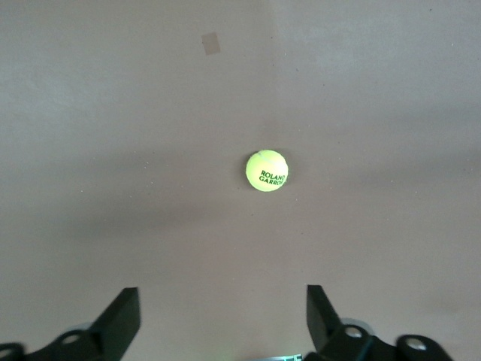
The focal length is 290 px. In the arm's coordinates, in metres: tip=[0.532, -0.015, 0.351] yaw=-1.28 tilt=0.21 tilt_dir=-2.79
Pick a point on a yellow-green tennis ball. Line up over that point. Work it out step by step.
Yellow-green tennis ball: at (266, 168)
Spot straight below the gripper: (233, 158)
Error right in the image: about 0.052 m
Error up in the image: about -0.004 m
Image right, in the arm's axes = (cos(yaw), sin(yaw)) = (cos(-1.28), sin(-1.28)) = (0.287, -0.958)
Image up, in the arm's axes = (-sin(yaw), cos(yaw)) = (0.958, 0.287)
Move = error right * image right + error up * image up = 0.052 * (0.287, -0.958) + (-0.004) * (0.958, 0.287) = (0.011, -0.051) m
New position = tip + move = (0.532, -0.015) + (0.011, -0.051) = (0.543, -0.066) m
Length of the move = sqrt(0.011^2 + (-0.051)^2) = 0.052 m
Lined up to begin with (within 0.02 m)? 0.052 >= 0.02, so no
